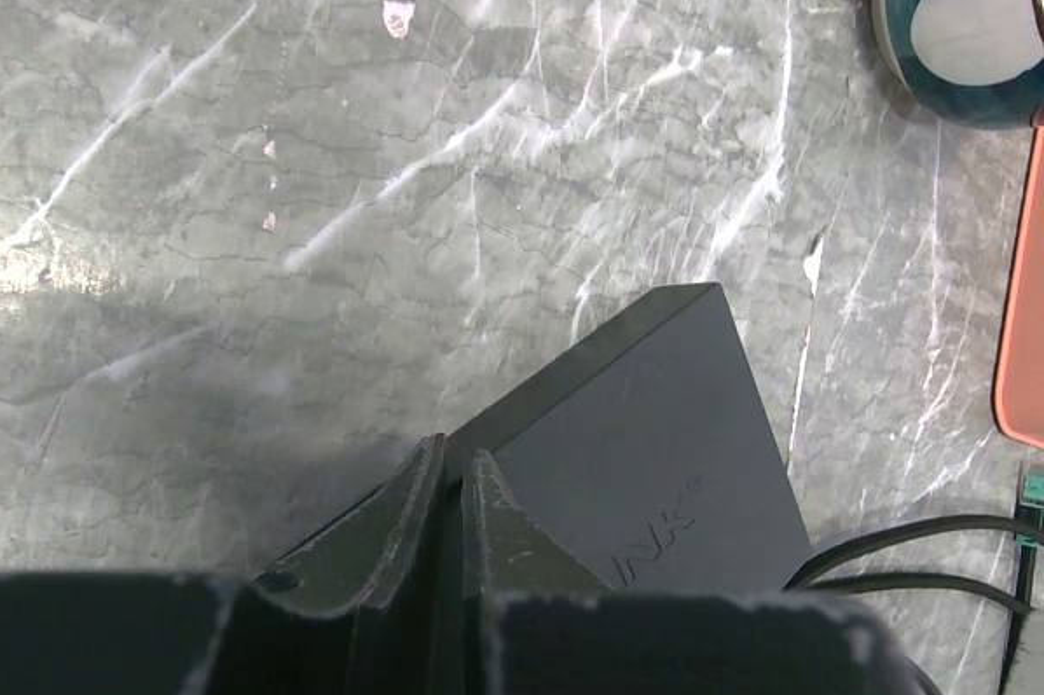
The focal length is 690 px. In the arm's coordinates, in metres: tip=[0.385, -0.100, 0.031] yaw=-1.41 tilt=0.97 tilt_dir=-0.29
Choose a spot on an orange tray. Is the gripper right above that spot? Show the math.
Orange tray: at (1018, 390)
Where the gripper would land: (401, 447)
Error right in the image ≈ 0.320 m
Error up in the image ≈ 0.009 m
Image right, in the arm's axes = (cos(yaw), sin(yaw)) = (cos(-1.41), sin(-1.41)) = (0.160, -0.987)
Image up, in the arm's axes = (-sin(yaw), cos(yaw)) = (0.987, 0.160)
Move = error right × image right + error up × image up = 0.320 × (0.160, -0.987) + 0.009 × (0.987, 0.160) = (0.060, -0.314) m
Goal = tip + move = (0.385, -0.100) + (0.060, -0.314) = (0.445, -0.414) m
Length of the move = √(0.060² + (-0.314)²) = 0.320 m
Lined up (within 0.02 m)? 0.320 ≥ 0.02, so no
